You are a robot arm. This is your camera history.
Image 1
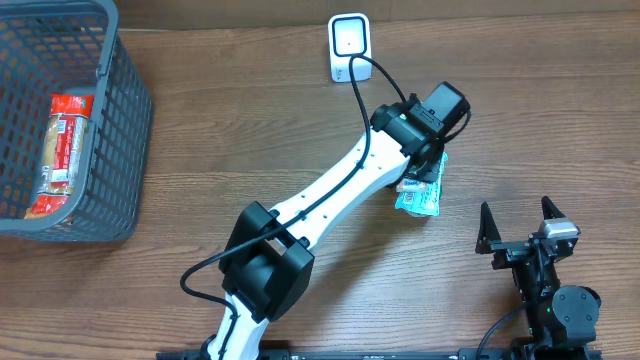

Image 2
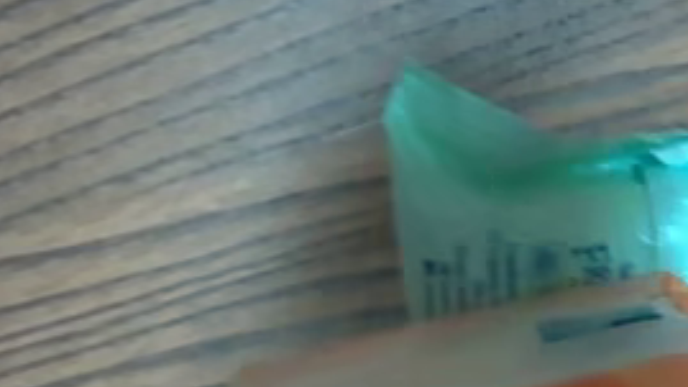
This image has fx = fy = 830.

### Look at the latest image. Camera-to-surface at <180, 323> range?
21.1 centimeters

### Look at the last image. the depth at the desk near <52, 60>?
20.6 centimeters

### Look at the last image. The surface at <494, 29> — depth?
19.4 centimeters

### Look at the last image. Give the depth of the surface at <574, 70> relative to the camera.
19.3 centimeters

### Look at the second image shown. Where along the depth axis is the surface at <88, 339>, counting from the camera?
21.4 centimeters

